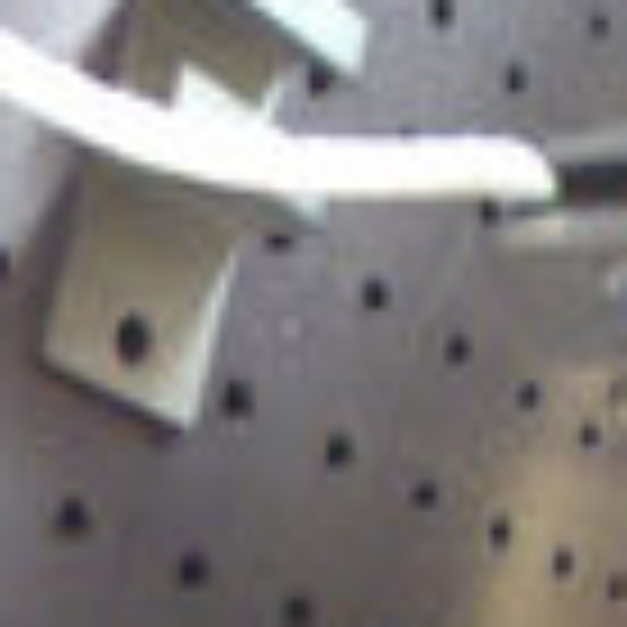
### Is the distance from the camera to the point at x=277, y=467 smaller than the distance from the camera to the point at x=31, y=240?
no

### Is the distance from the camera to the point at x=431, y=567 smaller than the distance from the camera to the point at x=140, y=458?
no

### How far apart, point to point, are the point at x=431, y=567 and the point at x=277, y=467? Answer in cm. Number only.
4.5

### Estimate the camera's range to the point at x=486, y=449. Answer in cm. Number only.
21.3

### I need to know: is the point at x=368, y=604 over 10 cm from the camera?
yes

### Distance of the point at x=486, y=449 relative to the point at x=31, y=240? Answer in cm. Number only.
11.0

